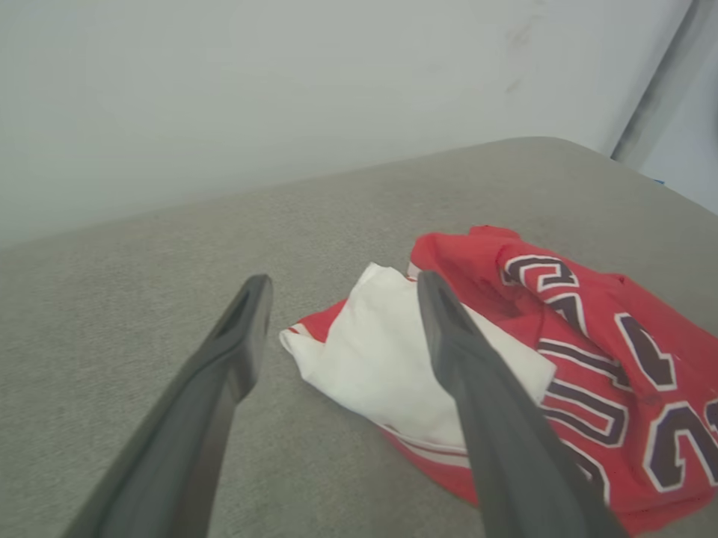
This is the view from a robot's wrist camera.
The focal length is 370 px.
[INFO] est. distance the garment at 603,351 to point 366,190: 30 cm
[INFO] point 230,492 ↔ point 520,98 distance: 82 cm
[INFO] the garment at 603,351 depth estimate: 17 cm
